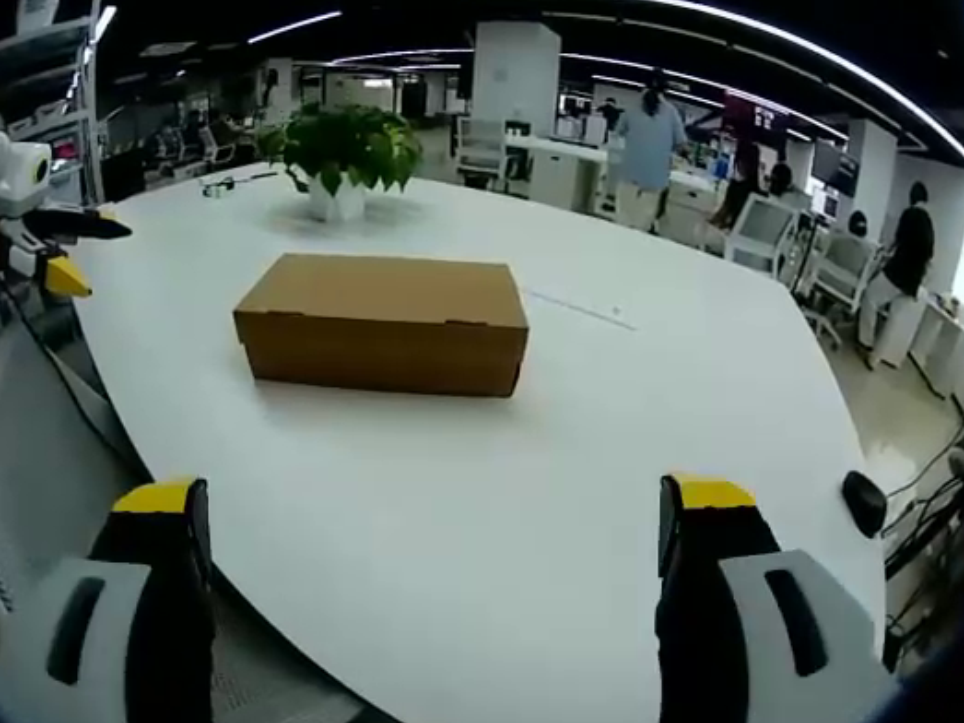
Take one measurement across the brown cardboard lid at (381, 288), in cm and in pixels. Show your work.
Real size ~ 29.5 cm
Opposite edges: (256, 282), (518, 295)
Size in pixels = sqrt((518 - 256)**2 + (295 - 282)**2) = 262 px
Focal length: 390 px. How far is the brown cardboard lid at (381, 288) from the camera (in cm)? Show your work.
Distance = focal length * real size / size in pixels = 390 * 29.5 / 262 = 43.9 cm
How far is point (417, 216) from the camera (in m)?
0.957
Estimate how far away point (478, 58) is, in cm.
499.8
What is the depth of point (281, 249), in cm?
75.3
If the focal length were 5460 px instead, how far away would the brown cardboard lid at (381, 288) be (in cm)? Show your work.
Distance = focal length * real size / size in pixels = 5460 * 29.5 / 262 = 614.8 cm
